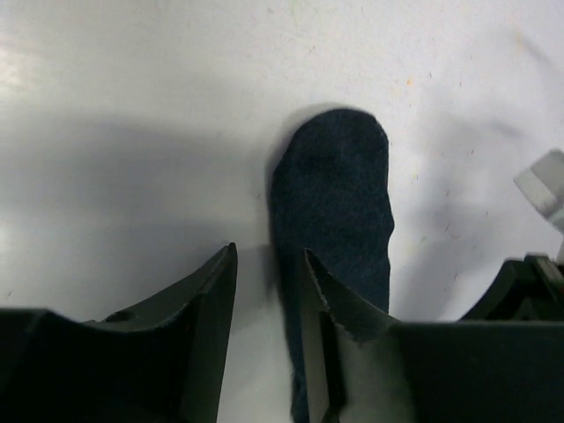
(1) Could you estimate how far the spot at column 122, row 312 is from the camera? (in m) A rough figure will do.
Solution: 0.08
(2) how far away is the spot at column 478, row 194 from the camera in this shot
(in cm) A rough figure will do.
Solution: 28
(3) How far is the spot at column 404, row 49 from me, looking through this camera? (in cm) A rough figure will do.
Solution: 20
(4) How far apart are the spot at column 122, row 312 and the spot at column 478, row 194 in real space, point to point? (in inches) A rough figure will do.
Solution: 11
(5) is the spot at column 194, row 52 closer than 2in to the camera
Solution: No.
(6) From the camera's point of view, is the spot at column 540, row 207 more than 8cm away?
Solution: Yes.
